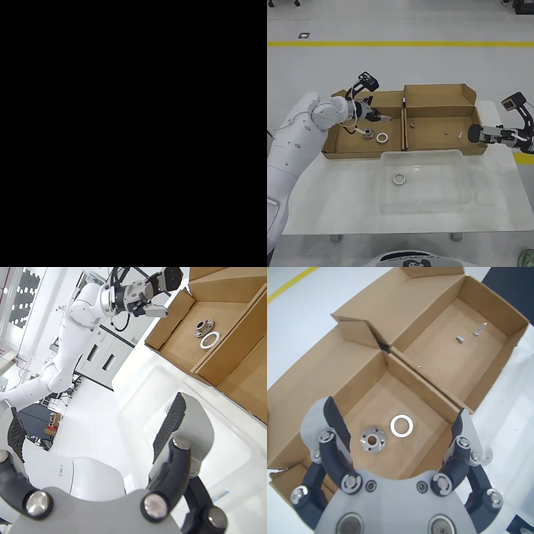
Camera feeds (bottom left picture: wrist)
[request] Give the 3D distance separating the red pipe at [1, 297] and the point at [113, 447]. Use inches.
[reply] roughly 253 in
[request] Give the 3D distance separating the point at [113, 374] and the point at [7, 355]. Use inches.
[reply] roughly 253 in
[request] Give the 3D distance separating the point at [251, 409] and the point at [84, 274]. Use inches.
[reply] roughly 261 in
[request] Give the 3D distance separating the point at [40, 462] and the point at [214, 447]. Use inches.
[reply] roughly 17 in
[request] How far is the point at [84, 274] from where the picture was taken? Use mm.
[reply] roughly 4922 mm
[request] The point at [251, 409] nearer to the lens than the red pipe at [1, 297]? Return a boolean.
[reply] true
